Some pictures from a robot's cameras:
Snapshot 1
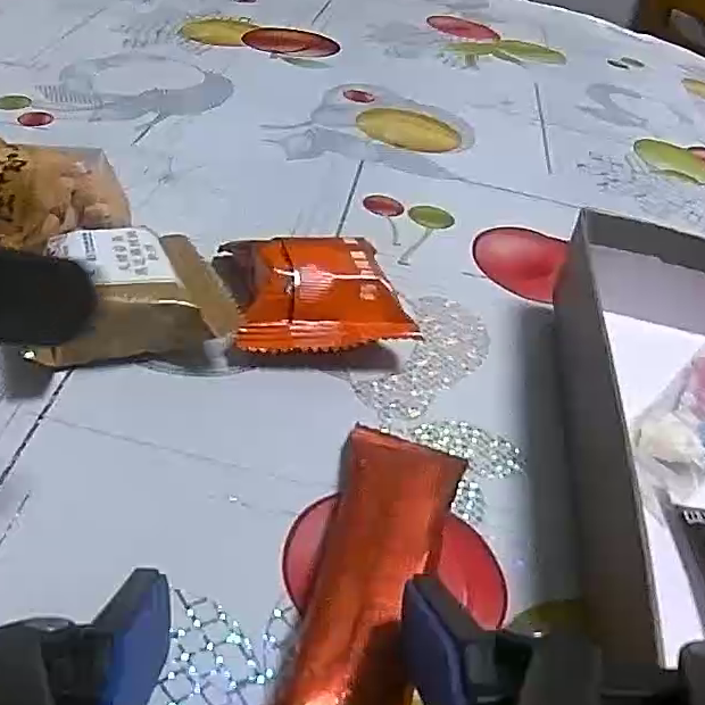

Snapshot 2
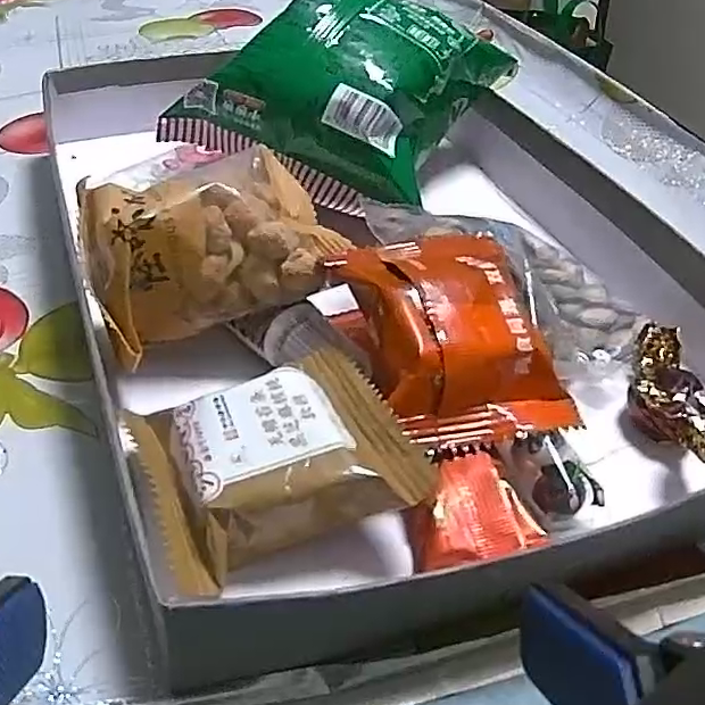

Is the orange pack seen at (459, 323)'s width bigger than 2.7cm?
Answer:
yep
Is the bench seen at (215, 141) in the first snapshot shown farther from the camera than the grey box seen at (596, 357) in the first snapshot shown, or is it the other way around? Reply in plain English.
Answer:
Of the bench seen at (215, 141) in the first snapshot shown and the grey box seen at (596, 357) in the first snapshot shown, the camera is farther from the bench.
